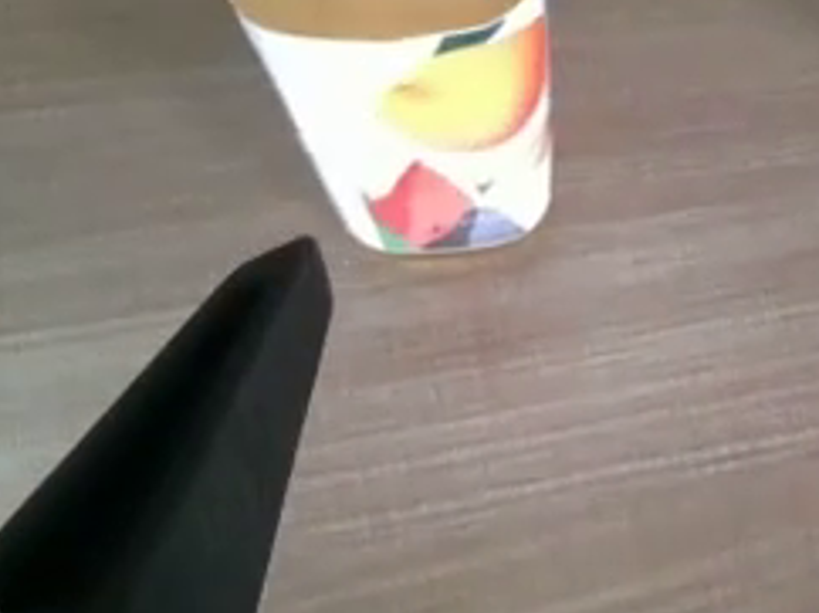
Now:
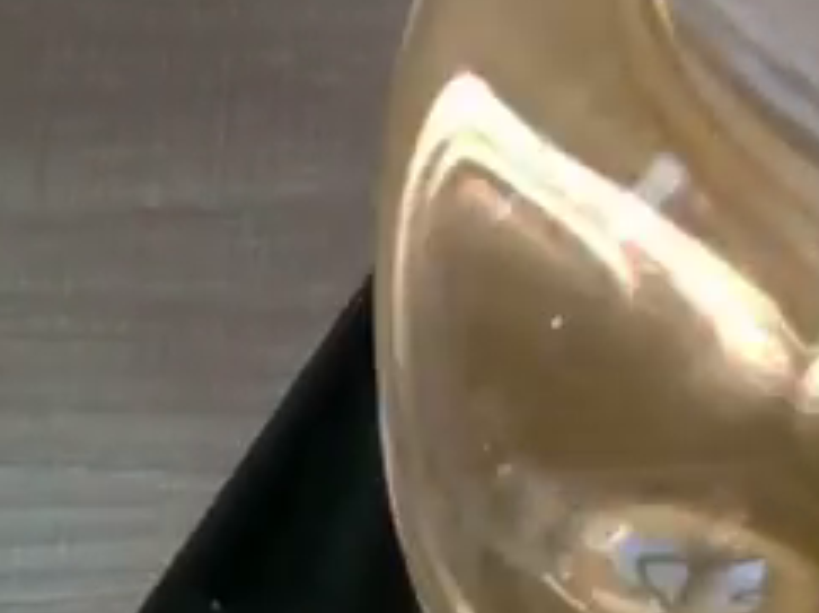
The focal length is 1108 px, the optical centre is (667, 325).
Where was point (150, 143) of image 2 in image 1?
out of view
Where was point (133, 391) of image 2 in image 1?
[146, 59]
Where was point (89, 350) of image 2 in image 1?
[115, 39]
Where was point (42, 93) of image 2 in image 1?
out of view
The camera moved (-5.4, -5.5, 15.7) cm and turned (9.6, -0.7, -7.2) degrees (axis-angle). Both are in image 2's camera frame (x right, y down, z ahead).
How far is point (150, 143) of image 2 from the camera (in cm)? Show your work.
Match in image 1: out of view, so can't triangulate
Depth ~ 21.8 cm
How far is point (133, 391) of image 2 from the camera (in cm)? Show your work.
Match in image 1: (146, 59)
Lens distortion: small
Corrected for the turn = (146, 59) rotated by (-9.6, 0.7, 7.2) degrees = (202, 190)
Parallax in y = 190 - 391 = -201 px
Pixels from centre = 190 - 325 = -135 px
Depth = (focal length * move down - pixels from centre * move ahead) / parallax = (1108 * (-5.5) - (-135) * 15.7) / (-201) = (-6094 - (-2119.5)) / (-201) = -3974.5 / (-201) = 19.8 cm
